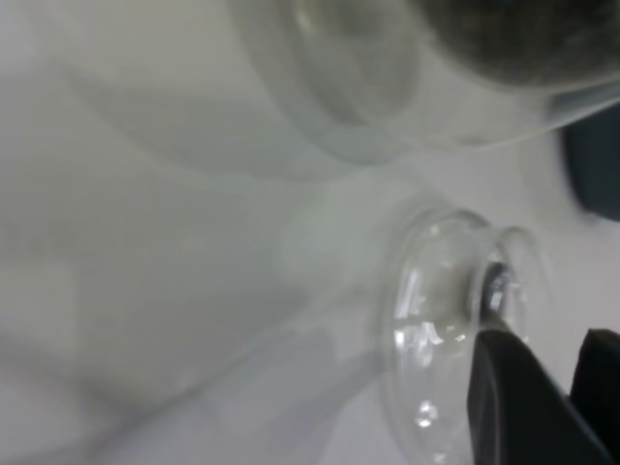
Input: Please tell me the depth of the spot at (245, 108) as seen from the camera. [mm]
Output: 145
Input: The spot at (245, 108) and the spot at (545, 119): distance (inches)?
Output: 8.0
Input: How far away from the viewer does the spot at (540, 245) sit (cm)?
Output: 27.9
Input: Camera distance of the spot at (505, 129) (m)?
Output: 0.259
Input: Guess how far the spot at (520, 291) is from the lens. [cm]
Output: 25.8
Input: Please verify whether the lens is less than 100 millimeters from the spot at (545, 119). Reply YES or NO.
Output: NO
